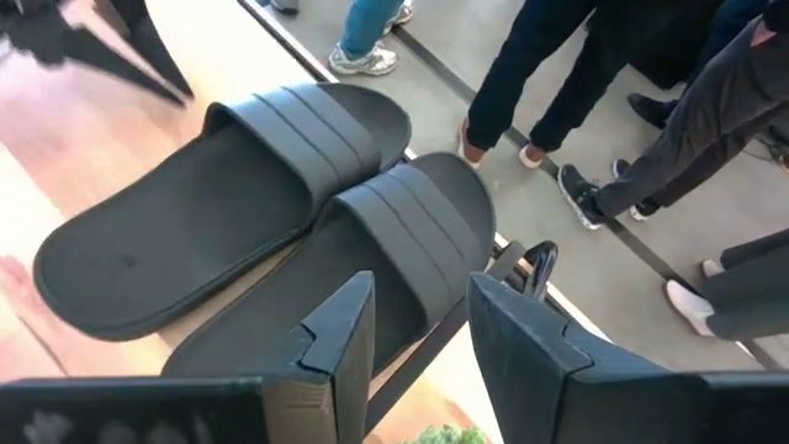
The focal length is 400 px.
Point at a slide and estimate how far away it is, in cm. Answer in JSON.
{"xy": [138, 259], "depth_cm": 21.2}
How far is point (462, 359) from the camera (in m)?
0.414
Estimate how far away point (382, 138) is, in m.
0.283
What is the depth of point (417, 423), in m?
0.375
